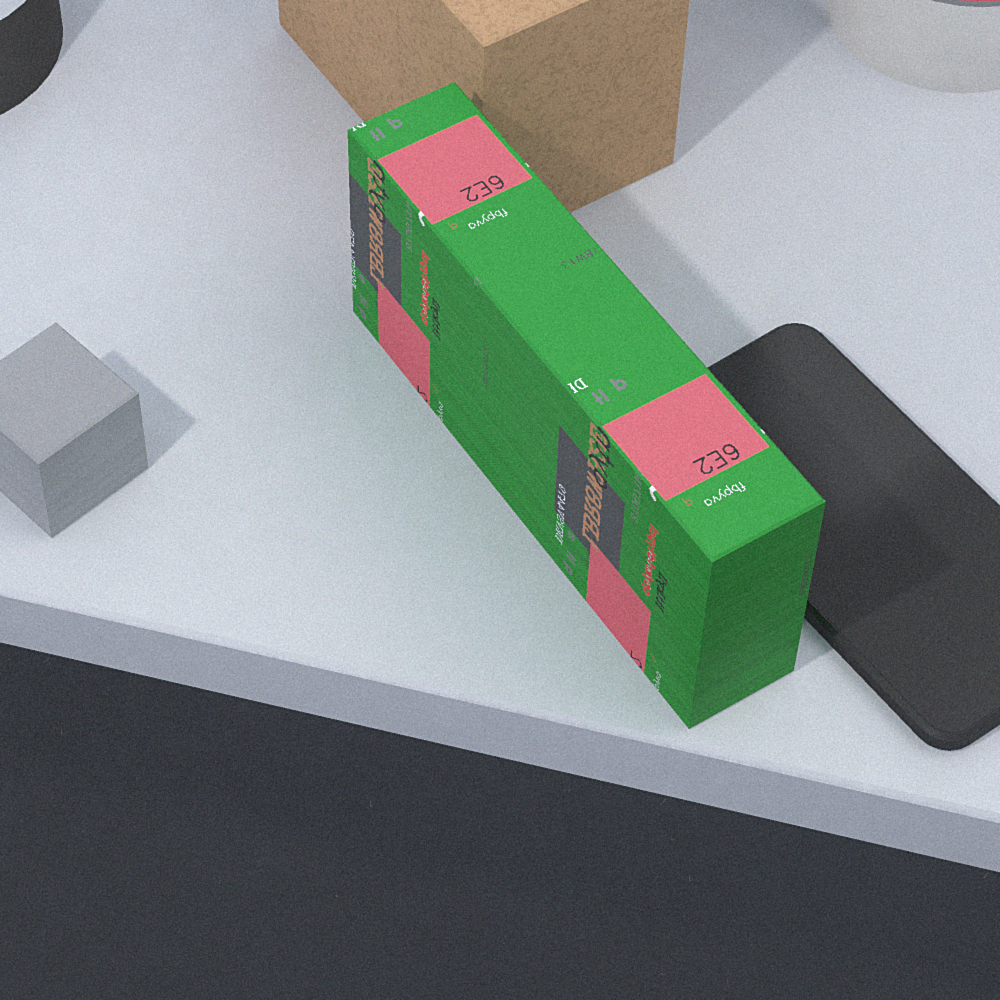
(1) is the spot at (753,461) further away than 40 cm from cam
True or false?
Solution: True
(2) Need depth of the phone at (885,535) from the camera. (Unit: centimetres) A rough figure will do. Reply in plain English.
Solution: Depth: 85 cm.
(3) Need depth of the block at (65,430) from the camera. (Unit: centimetres) A rough figure will do. Reply in plain English.
Solution: Looks like 83 cm.
(4) Looking at this photo, what's the depth of the box at (581,405)? (Unit: centimetres) A rough figure will do. Reply in plain English.
Solution: The box at (581,405) sits about 78 cm away.
